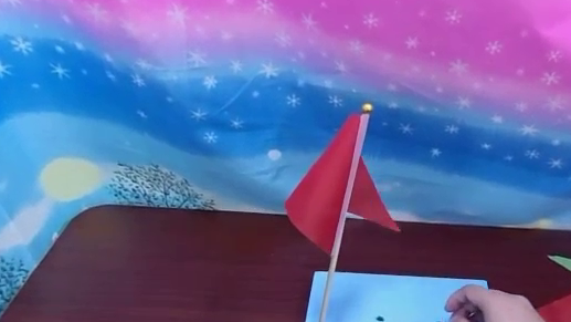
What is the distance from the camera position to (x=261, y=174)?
63.7 centimetres

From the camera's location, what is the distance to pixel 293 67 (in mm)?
587

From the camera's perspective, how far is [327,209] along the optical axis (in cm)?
41.4

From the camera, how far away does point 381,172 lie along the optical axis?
65.2cm

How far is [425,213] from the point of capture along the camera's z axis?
67.7 cm

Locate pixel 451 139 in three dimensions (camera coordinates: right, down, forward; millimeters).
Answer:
(187, -28, 575)

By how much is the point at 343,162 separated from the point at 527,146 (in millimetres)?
256

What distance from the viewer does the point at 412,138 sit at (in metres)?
0.601

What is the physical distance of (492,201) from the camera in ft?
2.033

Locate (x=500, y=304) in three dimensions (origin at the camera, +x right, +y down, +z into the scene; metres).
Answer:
(0.187, 0.138, 0.420)

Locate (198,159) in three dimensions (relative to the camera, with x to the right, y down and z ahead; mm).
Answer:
(-101, 0, 650)

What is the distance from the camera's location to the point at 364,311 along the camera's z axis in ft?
1.754

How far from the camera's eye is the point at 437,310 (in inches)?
20.70

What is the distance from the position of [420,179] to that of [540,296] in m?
0.216
